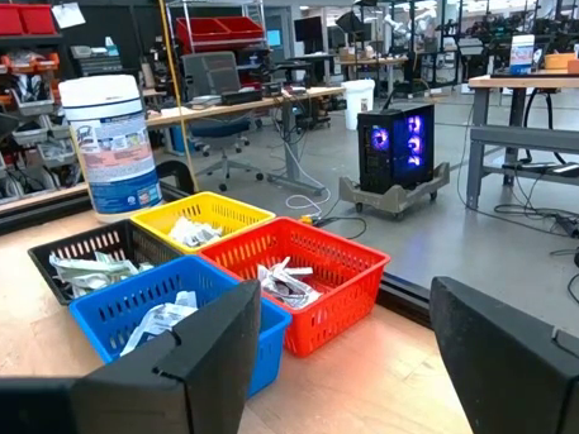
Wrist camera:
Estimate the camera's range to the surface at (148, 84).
Approximately 6.0 metres
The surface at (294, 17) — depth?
Approximately 5.7 metres
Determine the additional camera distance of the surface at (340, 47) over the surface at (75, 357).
Approximately 5.5 metres
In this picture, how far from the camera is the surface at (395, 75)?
Approximately 5.7 metres
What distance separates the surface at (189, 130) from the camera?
Approximately 3.4 metres
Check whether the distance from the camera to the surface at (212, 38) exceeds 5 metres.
Yep
